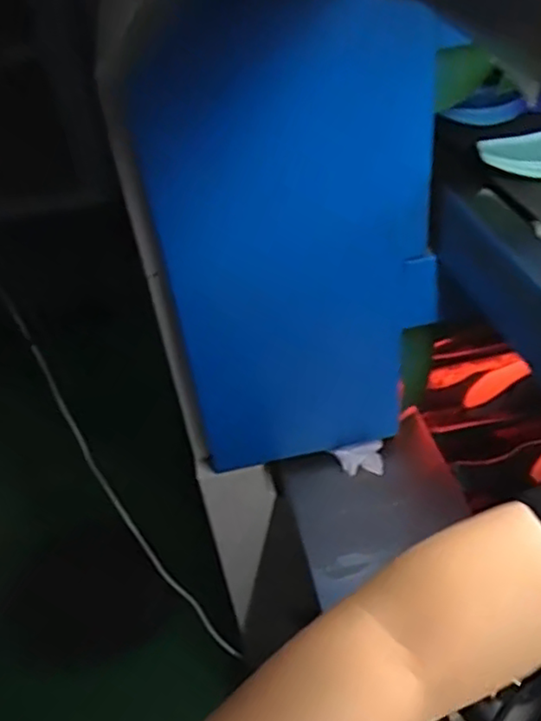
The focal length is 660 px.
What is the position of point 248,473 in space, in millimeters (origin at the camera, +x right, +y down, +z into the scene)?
(-34, 177, 1025)

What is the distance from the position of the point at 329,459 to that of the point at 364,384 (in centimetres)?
13.9

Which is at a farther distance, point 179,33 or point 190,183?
point 190,183

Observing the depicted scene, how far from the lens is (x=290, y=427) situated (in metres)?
1.00

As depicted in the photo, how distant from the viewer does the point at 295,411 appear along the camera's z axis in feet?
3.23

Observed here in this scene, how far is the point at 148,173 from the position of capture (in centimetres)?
70.5

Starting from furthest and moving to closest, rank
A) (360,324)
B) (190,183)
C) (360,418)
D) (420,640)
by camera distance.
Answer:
(360,418) → (360,324) → (190,183) → (420,640)

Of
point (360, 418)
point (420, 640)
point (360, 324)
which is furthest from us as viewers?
point (360, 418)

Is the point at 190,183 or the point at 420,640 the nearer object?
the point at 420,640

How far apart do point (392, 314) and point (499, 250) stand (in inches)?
9.62

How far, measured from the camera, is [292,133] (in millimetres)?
711

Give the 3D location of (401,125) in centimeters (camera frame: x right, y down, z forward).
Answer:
(14.0, -25.1, 72.3)

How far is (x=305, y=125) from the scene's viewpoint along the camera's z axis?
0.71 metres

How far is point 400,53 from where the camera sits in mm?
674

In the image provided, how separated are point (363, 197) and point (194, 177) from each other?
0.20 metres

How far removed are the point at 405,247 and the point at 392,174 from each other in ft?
0.31

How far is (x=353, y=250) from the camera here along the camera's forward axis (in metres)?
0.82

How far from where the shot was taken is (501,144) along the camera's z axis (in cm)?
75.1

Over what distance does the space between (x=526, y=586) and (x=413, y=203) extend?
22.64 inches

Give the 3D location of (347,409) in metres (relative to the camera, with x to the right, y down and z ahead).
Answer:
(0.115, 0.074, 0.979)

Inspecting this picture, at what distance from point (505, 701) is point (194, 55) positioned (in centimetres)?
61.4

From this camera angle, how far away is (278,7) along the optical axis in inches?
24.28

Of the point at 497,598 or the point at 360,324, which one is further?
the point at 360,324
